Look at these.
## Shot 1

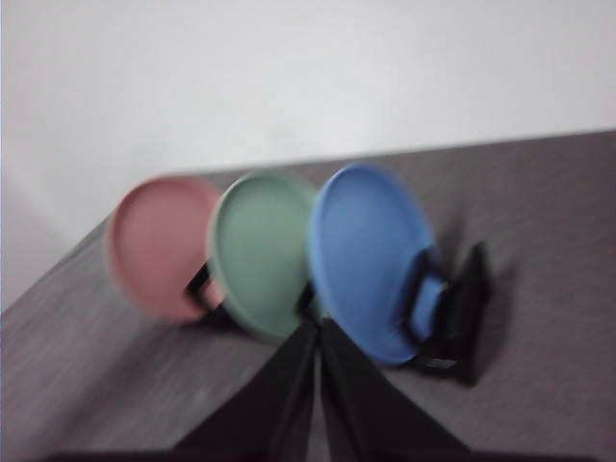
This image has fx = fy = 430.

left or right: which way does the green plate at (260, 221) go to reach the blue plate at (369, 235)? right
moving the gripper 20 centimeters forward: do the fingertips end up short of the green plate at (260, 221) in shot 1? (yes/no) yes
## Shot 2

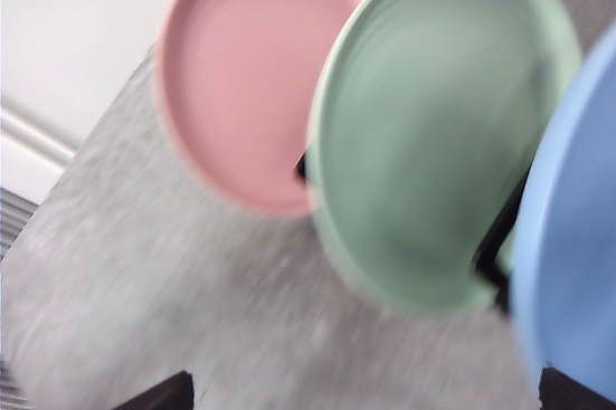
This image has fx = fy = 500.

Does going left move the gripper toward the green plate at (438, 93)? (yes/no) no
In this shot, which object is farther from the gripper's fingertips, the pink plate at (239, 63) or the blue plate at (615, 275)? the pink plate
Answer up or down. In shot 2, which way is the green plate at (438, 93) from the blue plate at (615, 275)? up
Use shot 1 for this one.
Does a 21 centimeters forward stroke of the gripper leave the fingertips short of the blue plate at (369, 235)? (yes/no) yes
